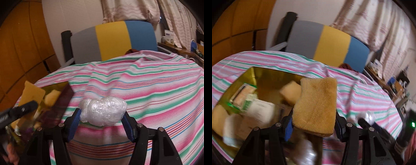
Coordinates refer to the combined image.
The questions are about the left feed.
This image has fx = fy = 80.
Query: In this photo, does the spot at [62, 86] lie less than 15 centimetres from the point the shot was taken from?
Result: no
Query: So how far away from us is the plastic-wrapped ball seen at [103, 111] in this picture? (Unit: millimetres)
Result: 97 millimetres
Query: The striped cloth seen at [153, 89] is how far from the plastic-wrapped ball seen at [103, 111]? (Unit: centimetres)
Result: 19.4 centimetres
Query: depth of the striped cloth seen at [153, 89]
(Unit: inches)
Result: 8.0 inches
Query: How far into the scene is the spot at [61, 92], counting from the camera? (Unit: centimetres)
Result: 21.2 centimetres
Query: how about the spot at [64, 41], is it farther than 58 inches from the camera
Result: no
